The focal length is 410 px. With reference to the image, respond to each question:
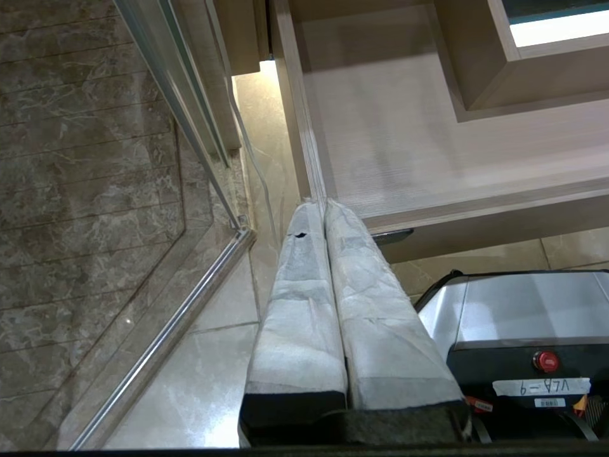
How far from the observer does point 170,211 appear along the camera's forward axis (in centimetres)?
79.6

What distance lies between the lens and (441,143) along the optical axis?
60.5 cm

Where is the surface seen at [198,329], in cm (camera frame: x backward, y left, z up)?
(-75.2, 19.6, -18.5)

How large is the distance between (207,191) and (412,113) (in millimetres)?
418

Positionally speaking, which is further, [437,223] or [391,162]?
[391,162]

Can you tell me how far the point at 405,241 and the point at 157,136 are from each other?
2.048 feet

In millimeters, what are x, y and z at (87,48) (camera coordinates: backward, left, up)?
(-882, 471, 390)

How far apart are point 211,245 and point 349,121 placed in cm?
34.9

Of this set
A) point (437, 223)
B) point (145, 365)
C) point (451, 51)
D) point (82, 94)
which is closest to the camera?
point (437, 223)

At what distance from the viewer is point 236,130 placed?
2.512ft

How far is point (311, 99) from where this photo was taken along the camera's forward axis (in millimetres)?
615

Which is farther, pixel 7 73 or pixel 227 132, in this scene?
pixel 7 73

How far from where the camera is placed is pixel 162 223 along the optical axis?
786 millimetres

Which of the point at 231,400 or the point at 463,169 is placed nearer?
the point at 463,169

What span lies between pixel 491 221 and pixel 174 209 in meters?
0.589

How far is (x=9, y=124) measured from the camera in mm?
827

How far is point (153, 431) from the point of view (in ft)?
2.282

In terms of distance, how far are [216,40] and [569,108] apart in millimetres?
521

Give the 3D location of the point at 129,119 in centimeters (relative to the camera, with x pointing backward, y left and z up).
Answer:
(-84.7, 36.4, 22.7)

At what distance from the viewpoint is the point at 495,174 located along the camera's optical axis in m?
0.600

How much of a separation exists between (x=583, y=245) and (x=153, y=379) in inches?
34.16

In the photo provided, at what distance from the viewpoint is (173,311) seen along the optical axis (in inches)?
28.74

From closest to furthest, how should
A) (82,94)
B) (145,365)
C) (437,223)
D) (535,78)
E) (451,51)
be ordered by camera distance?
(437,223) → (535,78) → (451,51) → (145,365) → (82,94)
